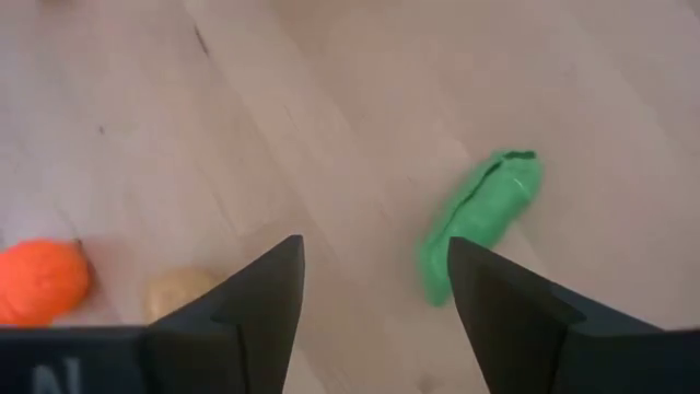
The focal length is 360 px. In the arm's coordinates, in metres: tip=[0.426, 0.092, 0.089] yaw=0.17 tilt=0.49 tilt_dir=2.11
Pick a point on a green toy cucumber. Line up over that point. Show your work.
Green toy cucumber: at (497, 192)
Going straight down, the gripper lands at: (399, 243)
Gap right in the picture ≈ 0.049 m
Gap up in the picture ≈ 0.026 m
Picture right, in the arm's axes = (cos(yaw), sin(yaw)) = (cos(0.17), sin(0.17)) = (0.986, 0.169)
Picture up, in the arm's axes = (-sin(yaw), cos(yaw)) = (-0.169, 0.986)
Move = gap right · picture right + gap up · picture up = 0.049 · (0.986, 0.169) + 0.026 · (-0.169, 0.986) = (0.044, 0.034) m
Goal = tip + move = (0.426, 0.092) + (0.044, 0.034) = (0.470, 0.126) m
Distance to move = √(0.044² + 0.034²) = 0.056 m
Lined up before the move (within 0.02 m)? 0.056 ≥ 0.02, so no
